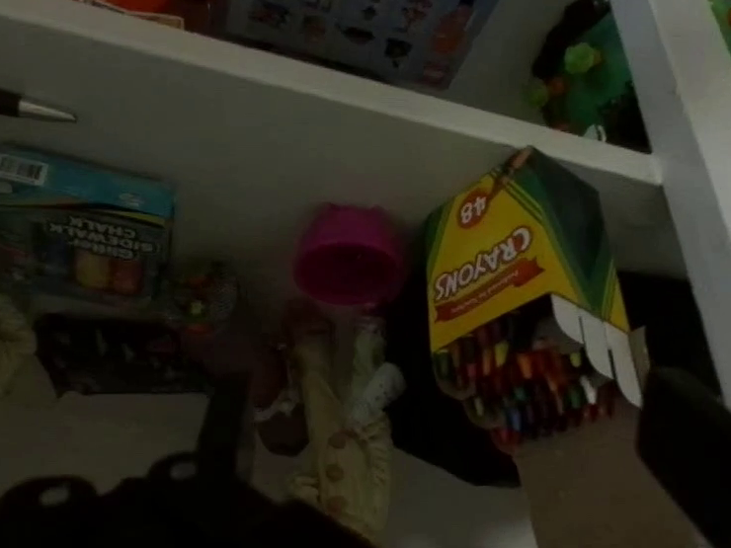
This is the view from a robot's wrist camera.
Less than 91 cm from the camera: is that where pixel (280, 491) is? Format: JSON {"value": true}
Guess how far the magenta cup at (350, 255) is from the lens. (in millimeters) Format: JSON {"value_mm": 399}
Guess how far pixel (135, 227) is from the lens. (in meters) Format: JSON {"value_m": 0.356}
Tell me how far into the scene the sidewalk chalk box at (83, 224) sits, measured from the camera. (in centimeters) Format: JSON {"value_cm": 35.3}
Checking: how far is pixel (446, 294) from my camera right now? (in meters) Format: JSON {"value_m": 0.358}
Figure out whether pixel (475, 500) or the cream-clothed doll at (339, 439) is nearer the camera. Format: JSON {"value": "cream-clothed doll at (339, 439)"}
